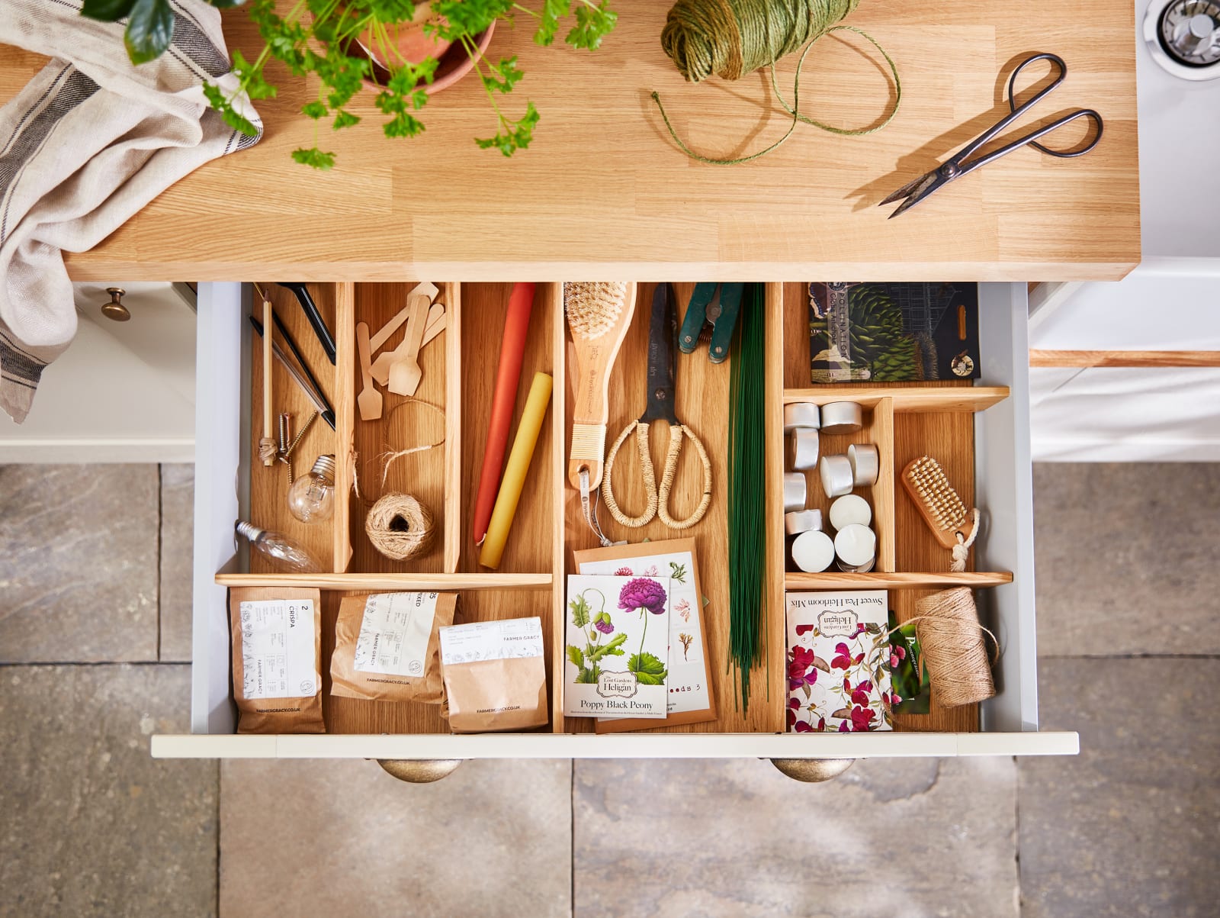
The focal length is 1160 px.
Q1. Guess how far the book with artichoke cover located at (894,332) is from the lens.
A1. around 109.0 cm

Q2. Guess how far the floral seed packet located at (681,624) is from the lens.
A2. around 106.5 cm

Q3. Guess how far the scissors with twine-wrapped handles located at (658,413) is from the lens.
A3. around 109.1 cm

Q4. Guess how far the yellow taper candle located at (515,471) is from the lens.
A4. around 105.5 cm

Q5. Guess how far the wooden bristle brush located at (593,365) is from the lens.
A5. around 105.7 cm

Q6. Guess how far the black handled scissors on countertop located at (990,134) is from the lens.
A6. around 86.5 cm

